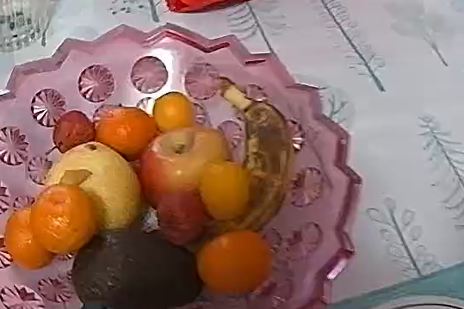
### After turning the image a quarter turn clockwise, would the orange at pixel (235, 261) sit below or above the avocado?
below

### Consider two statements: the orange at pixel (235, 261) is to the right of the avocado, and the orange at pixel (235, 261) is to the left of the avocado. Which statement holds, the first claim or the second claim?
the first claim

